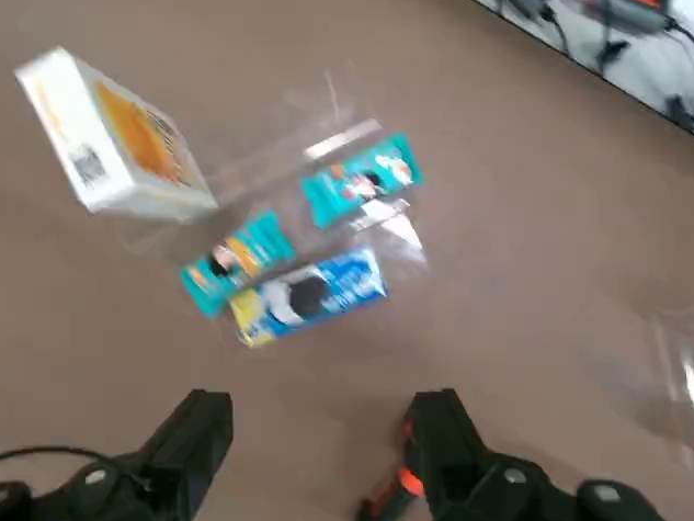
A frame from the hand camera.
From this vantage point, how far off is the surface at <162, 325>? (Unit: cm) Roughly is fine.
Roughly 59cm.

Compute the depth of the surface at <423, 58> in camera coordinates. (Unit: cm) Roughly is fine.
Roughly 56cm.

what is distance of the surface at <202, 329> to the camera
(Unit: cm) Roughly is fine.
Roughly 59cm.

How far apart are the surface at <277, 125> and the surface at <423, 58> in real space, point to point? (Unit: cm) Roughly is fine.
Roughly 21cm.

